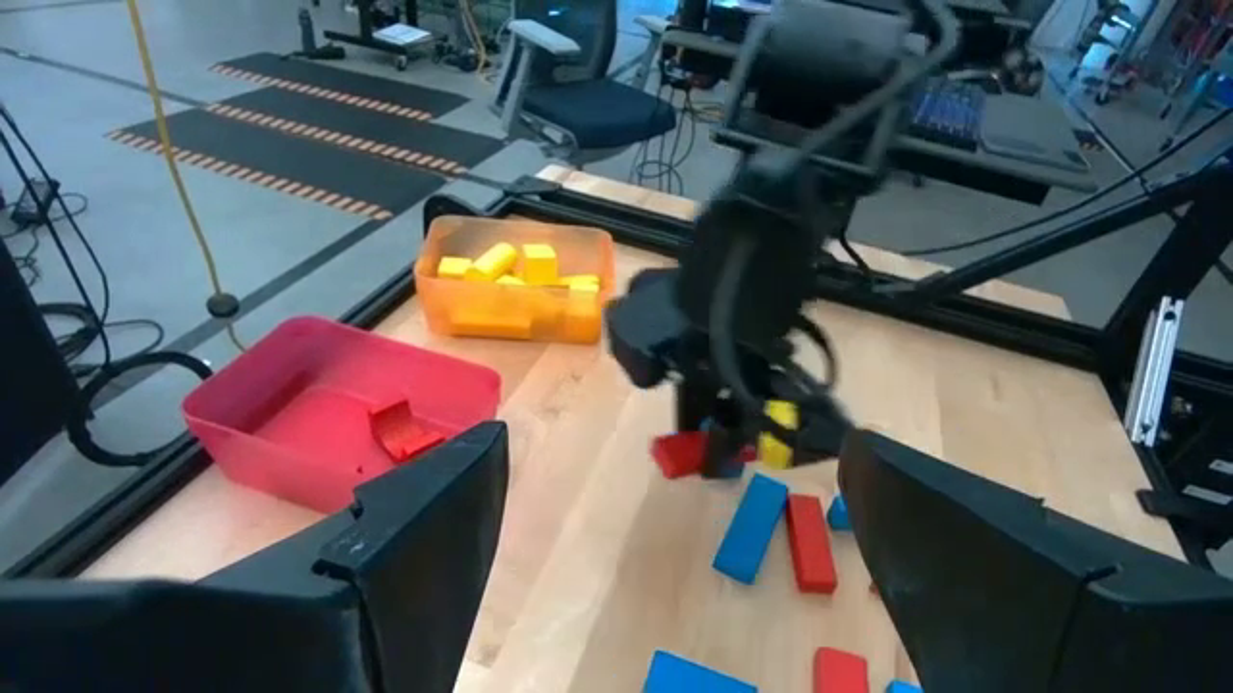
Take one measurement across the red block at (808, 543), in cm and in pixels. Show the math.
Real span ≈ 7.2 cm
Endpoints: (798, 495), (819, 591)
Apparent span = √((819 - 798)² + (591 - 495)²) = 98 px
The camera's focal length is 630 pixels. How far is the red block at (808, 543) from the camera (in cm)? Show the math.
Distance from the camera = focal length · real span / apparent span = 630 · 7.2 / 98 = 46.3 cm
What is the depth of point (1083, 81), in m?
4.53
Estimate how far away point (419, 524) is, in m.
0.07
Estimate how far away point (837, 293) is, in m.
0.73
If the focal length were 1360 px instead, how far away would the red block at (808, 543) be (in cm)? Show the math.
Distance from the camera = focal length · real span / apparent span = 1360 · 7.2 / 98 = 99.9 cm
